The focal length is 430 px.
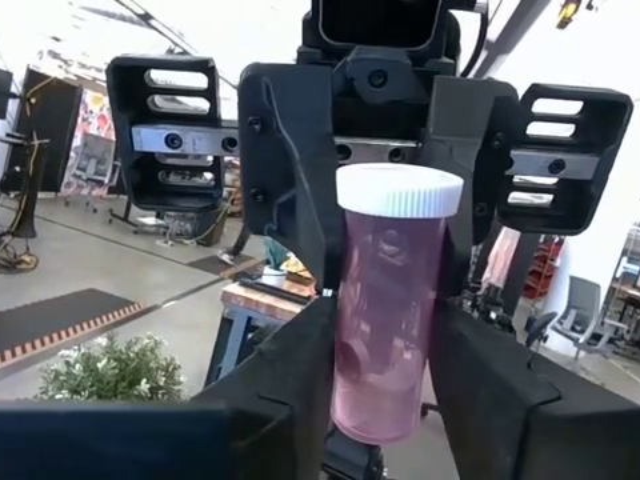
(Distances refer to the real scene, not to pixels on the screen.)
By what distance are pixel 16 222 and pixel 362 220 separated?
4538 millimetres

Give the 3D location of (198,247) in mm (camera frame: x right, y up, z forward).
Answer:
(-1483, -91, 5401)

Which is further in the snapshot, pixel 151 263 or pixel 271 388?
pixel 151 263

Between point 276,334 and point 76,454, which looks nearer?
point 76,454

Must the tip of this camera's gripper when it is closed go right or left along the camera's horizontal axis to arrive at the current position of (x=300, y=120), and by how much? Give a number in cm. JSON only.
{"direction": "left", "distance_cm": 2.3}

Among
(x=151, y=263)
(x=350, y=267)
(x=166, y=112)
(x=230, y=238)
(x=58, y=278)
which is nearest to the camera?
(x=350, y=267)

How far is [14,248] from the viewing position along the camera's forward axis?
360.2 centimetres

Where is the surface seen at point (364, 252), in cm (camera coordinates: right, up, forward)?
(1.0, -0.3, 9.2)

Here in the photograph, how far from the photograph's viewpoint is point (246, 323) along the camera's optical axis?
1.666 metres

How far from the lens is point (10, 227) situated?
149.62 inches

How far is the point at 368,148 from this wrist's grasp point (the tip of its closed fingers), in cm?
8.2

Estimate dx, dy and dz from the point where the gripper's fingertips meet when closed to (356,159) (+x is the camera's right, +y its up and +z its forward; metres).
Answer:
(-0.003, 0.052, 0.061)

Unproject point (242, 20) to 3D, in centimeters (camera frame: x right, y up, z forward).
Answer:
(-79.5, 225.9, 450.3)

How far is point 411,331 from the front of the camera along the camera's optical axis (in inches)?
3.73

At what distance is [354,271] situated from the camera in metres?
0.095

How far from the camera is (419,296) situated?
0.093 metres

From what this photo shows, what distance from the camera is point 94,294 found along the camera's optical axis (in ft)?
11.060

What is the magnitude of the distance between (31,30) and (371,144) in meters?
5.248

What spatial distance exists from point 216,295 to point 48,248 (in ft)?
5.178

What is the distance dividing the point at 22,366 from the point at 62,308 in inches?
30.17

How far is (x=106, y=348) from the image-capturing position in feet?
1.794

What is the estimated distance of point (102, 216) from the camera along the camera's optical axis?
5527 millimetres

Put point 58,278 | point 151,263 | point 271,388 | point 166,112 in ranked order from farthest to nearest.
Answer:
point 151,263, point 58,278, point 166,112, point 271,388

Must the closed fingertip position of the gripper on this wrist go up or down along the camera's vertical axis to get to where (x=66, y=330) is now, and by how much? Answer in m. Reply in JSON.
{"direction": "down", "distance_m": 0.534}

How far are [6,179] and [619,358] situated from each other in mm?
6522

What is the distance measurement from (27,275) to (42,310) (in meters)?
0.645

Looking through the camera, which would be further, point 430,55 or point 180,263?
point 180,263
